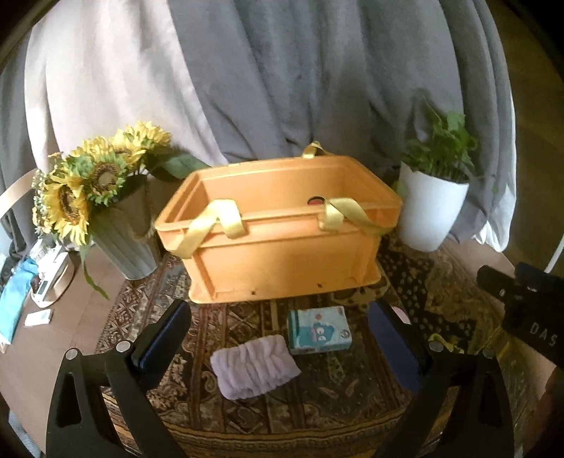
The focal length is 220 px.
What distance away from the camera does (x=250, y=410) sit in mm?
179

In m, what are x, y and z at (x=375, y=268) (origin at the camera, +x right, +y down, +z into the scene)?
(0.144, 0.043, 0.300)

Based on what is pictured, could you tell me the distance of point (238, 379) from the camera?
177 mm

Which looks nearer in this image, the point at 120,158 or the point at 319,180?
the point at 120,158

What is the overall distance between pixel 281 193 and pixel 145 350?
0.353 meters

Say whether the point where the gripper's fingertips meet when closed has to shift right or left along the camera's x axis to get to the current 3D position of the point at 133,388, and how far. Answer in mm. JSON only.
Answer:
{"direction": "left", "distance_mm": 45}

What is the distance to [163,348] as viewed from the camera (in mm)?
73

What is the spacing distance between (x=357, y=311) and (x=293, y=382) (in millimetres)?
131

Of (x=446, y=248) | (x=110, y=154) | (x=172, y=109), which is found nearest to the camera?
(x=110, y=154)

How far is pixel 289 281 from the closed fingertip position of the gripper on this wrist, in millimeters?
170

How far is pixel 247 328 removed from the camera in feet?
0.882

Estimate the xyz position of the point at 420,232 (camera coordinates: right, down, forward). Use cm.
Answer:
(25.7, -1.3, 33.6)

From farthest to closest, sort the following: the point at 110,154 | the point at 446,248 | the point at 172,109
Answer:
the point at 446,248
the point at 172,109
the point at 110,154

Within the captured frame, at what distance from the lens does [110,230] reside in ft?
0.856

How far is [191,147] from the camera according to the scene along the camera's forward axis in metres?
0.372

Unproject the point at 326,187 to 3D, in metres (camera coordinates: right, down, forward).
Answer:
(0.088, -0.096, 0.386)

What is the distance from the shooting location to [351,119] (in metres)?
0.325

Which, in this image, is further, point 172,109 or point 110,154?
point 172,109

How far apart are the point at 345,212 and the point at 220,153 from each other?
1.182ft

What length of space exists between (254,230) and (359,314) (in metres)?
0.181

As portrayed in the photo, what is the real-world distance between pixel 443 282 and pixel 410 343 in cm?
32.2

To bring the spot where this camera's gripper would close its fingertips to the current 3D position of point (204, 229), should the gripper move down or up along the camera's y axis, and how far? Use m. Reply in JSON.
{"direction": "up", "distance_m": 0.045}

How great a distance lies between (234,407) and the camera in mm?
182

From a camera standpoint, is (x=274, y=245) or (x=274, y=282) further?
(x=274, y=282)

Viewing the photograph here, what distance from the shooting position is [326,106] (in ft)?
1.023

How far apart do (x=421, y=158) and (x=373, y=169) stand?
8.21 inches

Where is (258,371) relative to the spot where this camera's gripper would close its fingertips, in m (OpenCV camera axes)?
(-0.020, 0.096, 0.055)
